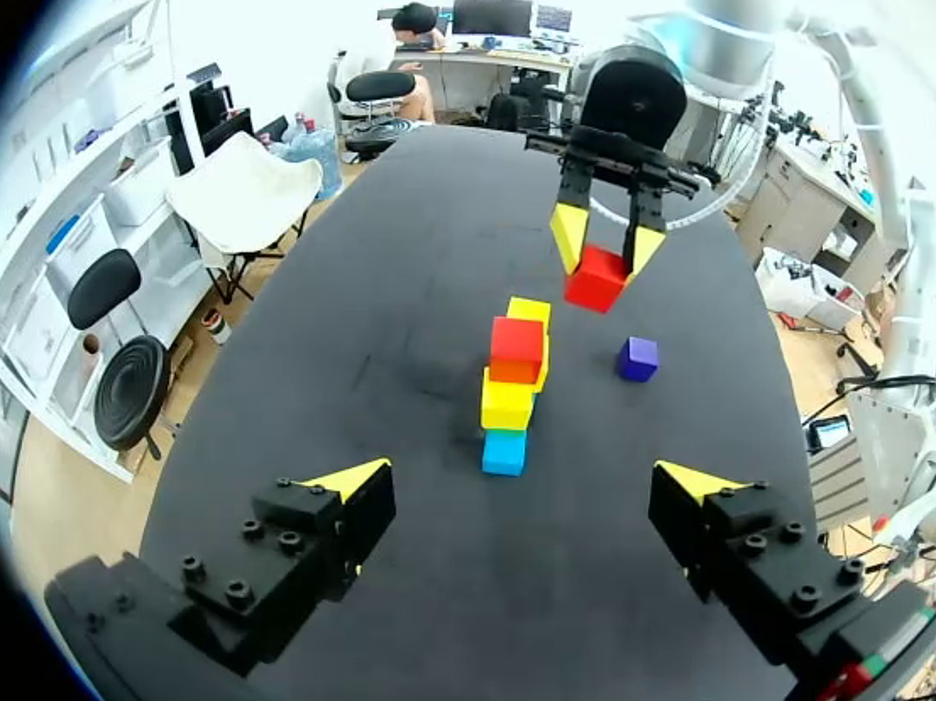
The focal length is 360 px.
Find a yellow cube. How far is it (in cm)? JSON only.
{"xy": [506, 400], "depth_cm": 21.6}
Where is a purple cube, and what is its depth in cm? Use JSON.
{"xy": [637, 361], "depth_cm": 32.3}
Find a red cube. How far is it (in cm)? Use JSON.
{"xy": [517, 337], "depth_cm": 21.2}
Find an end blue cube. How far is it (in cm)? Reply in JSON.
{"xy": [506, 446], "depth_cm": 25.7}
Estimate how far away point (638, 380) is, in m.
0.343
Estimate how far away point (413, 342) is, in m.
0.341
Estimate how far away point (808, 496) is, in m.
0.272
